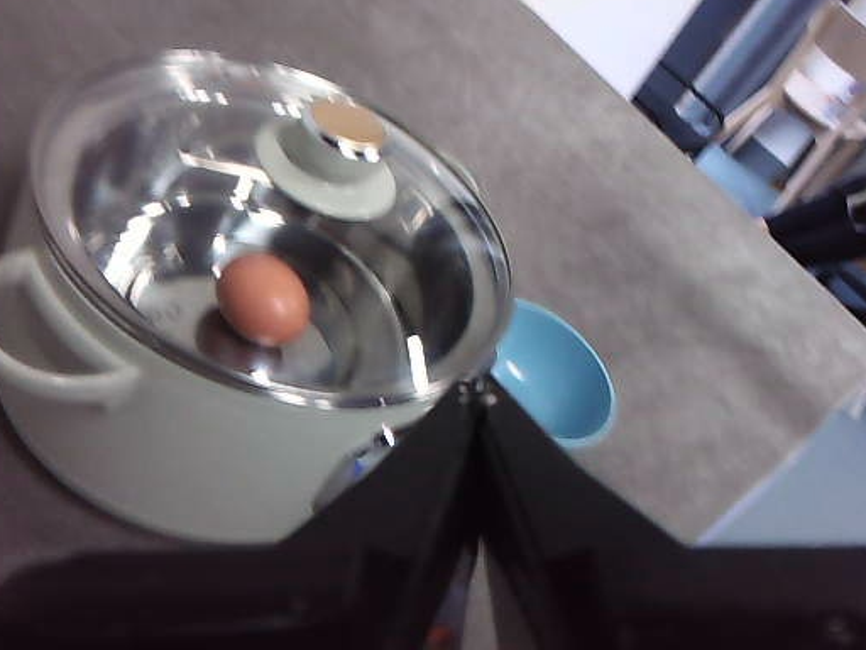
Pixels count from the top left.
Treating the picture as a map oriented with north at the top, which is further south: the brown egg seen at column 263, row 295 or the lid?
The brown egg
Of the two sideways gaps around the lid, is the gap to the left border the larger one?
No
